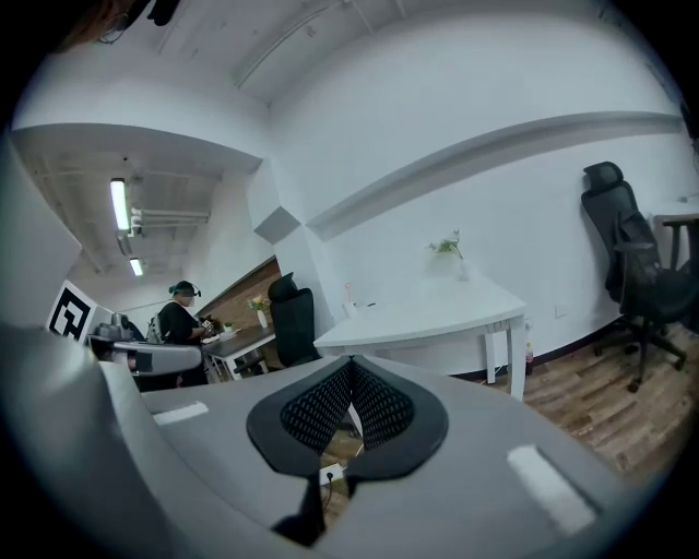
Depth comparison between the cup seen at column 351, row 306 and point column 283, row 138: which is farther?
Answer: It would be point column 283, row 138.
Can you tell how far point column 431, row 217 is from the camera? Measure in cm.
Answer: 92.6 cm.
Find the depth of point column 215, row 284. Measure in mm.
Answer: Approximately 2322 mm.
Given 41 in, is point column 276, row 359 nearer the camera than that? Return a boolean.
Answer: False
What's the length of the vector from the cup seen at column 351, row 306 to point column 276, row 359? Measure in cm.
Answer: It comes to 185.0 cm.
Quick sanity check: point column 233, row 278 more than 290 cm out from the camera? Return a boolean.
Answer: False
